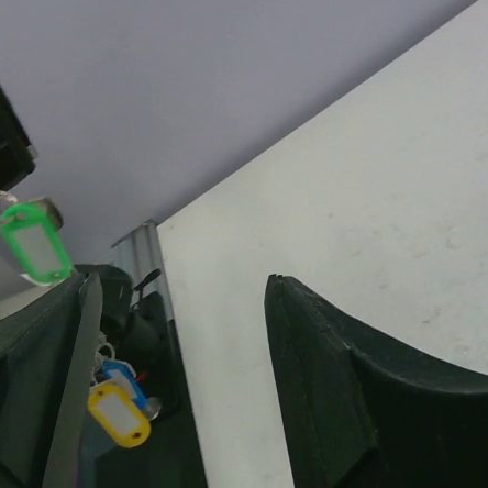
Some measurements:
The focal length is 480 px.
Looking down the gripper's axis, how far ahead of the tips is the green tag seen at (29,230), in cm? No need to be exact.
5 centimeters.
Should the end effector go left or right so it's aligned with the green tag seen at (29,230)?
Left.
